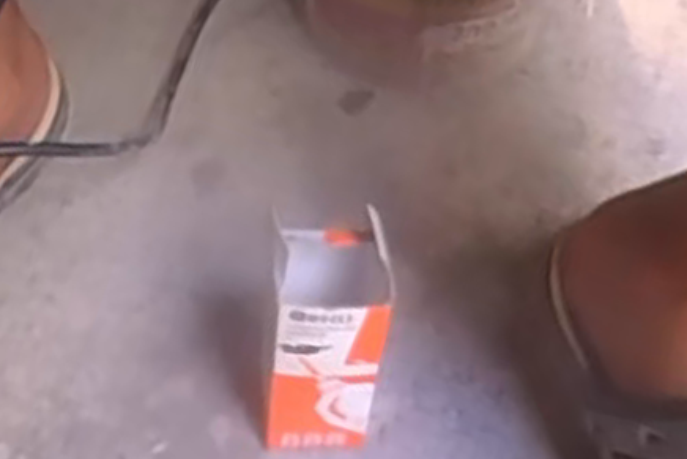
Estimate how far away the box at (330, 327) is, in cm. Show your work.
Edge pixels: (367, 205), (354, 446)
Real span: about 10.7 cm
Span in the image = sqrt((367 - 354)^2 + (446 - 205)^2) = 241 px
Focal length: about 1110 px
Distance = focal length * real span / span in the image = 1110 * 10.7 / 241 = 49.3 cm
